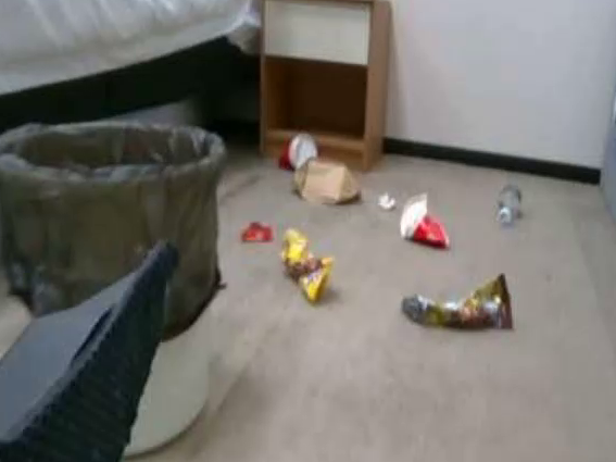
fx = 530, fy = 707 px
**I need to know which of the point at (220, 394) and the point at (400, 456) is farther from the camera.
[a] the point at (400, 456) [b] the point at (220, 394)**
b

**camera to the point at (477, 459) distance pls
[a] 24.5 inches [b] 15.5 inches**
a

**in the picture how much farther away the point at (338, 87) is than the point at (176, 434)
[a] 51.0 inches [b] 97.7 inches**
a

**The point at (504, 16) is less than 200 inches from camera, true?
[a] No [b] Yes**
b

**Give the depth of the point at (441, 147) relative to the camera.
[a] 159.5 inches [b] 75.9 inches**
b

